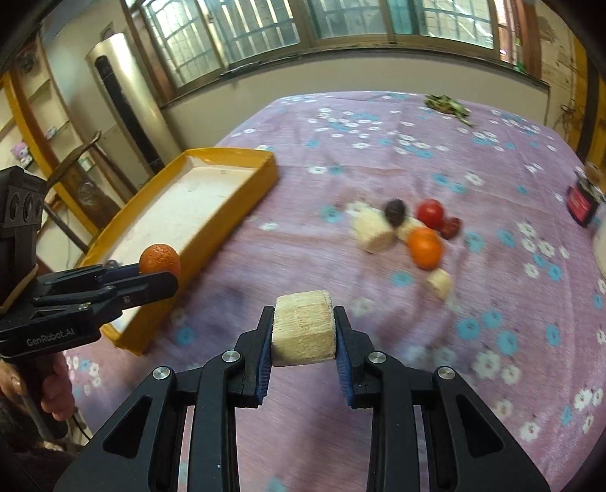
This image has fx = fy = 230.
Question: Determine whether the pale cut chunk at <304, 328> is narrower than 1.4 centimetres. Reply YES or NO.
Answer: NO

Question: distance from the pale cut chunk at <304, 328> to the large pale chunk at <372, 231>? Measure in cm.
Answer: 12.5

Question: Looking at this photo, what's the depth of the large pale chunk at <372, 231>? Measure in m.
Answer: 0.191

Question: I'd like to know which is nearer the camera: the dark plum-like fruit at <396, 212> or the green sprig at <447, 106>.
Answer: dark plum-like fruit

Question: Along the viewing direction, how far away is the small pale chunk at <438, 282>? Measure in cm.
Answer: 15.7

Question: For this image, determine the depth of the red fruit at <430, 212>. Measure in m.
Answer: 0.191

